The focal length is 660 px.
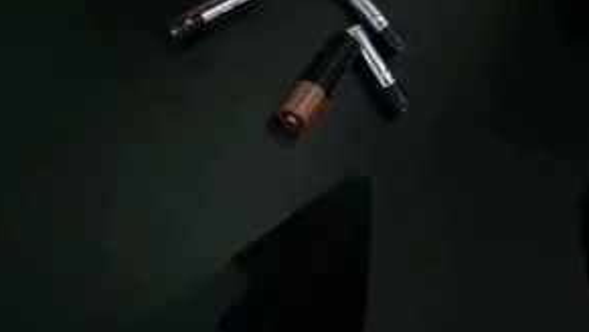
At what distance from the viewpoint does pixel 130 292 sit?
9.46 inches

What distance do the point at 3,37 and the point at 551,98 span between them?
257 mm

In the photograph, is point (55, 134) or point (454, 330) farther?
point (454, 330)

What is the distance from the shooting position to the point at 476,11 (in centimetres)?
33.7

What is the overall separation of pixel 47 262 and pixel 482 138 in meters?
0.19

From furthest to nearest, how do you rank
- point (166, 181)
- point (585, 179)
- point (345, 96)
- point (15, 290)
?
point (585, 179)
point (345, 96)
point (166, 181)
point (15, 290)

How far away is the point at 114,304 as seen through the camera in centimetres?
23.7

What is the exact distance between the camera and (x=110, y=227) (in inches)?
9.61

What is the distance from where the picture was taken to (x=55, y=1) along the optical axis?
26.1 cm

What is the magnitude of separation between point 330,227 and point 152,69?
0.639ft

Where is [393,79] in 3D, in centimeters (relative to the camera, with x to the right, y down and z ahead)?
(4.6, -3.9, 29.6)

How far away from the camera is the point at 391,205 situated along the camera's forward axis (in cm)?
28.4

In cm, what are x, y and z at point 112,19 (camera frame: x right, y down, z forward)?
(-6.9, -5.8, 26.6)

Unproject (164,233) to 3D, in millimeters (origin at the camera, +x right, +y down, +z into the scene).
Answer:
(-44, 23, 249)

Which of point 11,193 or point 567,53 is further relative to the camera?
point 567,53

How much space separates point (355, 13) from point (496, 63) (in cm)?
8.4

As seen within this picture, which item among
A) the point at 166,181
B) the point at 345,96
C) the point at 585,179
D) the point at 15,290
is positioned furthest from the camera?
the point at 585,179

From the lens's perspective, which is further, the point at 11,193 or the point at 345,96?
the point at 345,96

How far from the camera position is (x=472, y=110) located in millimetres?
315

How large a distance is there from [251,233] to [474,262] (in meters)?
0.10

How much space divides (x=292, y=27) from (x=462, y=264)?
5.10 inches

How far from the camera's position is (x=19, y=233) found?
234 millimetres

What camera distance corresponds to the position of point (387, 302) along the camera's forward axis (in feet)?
0.89
